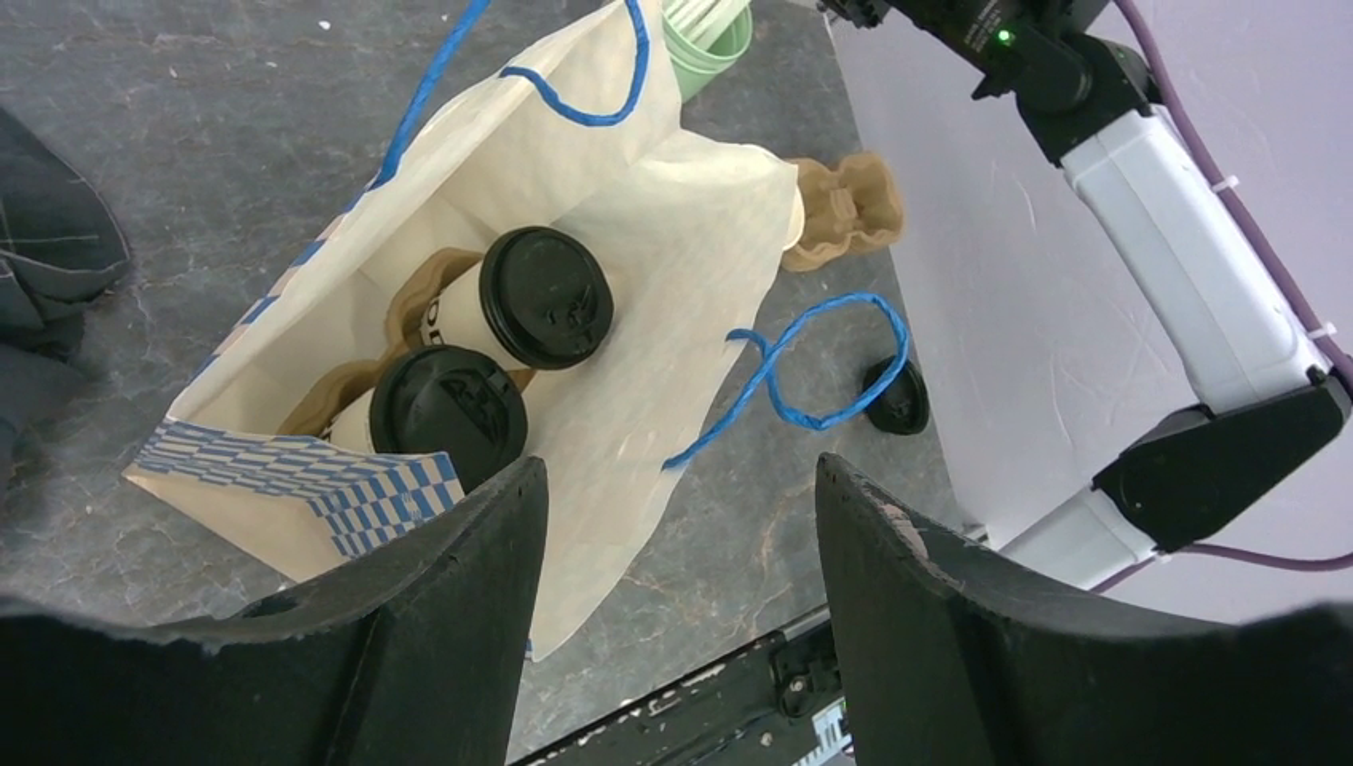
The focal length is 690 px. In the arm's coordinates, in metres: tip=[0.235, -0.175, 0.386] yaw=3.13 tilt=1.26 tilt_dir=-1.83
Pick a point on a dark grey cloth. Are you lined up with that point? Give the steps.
Dark grey cloth: pixel (63, 246)
Going straight down, the gripper lands at: (333, 554)
Gap right in the image: about -0.159 m
Gap up in the image: about 0.155 m
Image right, in the arm's axes = (cos(yaw), sin(yaw)) = (cos(3.13), sin(3.13)) = (-1.000, 0.012)
Image up, in the arm's axes = (-sin(yaw), cos(yaw)) = (-0.012, -1.000)
Move = gap right * image right + gap up * image up = -0.159 * (-1.000, 0.012) + 0.155 * (-0.012, -1.000) = (0.157, -0.157) m
Goal = tip + move = (0.235, -0.175) + (0.157, -0.157) = (0.392, -0.332) m
Length of the move = sqrt(0.157^2 + (-0.157)^2) = 0.222 m
Lined up (within 0.02 m)? 0.222 >= 0.02, so no
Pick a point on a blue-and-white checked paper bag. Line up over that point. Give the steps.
Blue-and-white checked paper bag: pixel (674, 200)
Going straight down, the gripper lands at: (333, 554)
Gap right in the image: about 0.110 m
Gap up in the image: about 0.183 m
Image right, in the arm's axes = (cos(yaw), sin(yaw)) = (cos(3.13), sin(3.13)) = (-1.000, 0.012)
Image up, in the arm's axes = (-sin(yaw), cos(yaw)) = (-0.012, -1.000)
Move = gap right * image right + gap up * image up = 0.110 * (-1.000, 0.012) + 0.183 * (-0.012, -1.000) = (-0.112, -0.182) m
Goal = tip + move = (0.235, -0.175) + (-0.112, -0.182) = (0.123, -0.357) m
Length of the move = sqrt((-0.112)^2 + (-0.182)^2) = 0.214 m
Lined up to begin with (within 0.02 m)? 0.214 >= 0.02, so no
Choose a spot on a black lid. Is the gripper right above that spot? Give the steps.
Black lid: pixel (548, 302)
Going straight down, the gripper lands at: (333, 554)
Gap right in the image: about 0.072 m
Gap up in the image: about 0.140 m
Image right, in the arm's axes = (cos(yaw), sin(yaw)) = (cos(3.13), sin(3.13)) = (-1.000, 0.012)
Image up, in the arm's axes = (-sin(yaw), cos(yaw)) = (-0.012, -1.000)
Move = gap right * image right + gap up * image up = 0.072 * (-1.000, 0.012) + 0.140 * (-0.012, -1.000) = (-0.074, -0.139) m
Goal = tip + move = (0.235, -0.175) + (-0.074, -0.139) = (0.161, -0.314) m
Length of the move = sqrt((-0.074)^2 + (-0.139)^2) = 0.157 m
Lined up (within 0.02 m)? 0.157 >= 0.02, so no
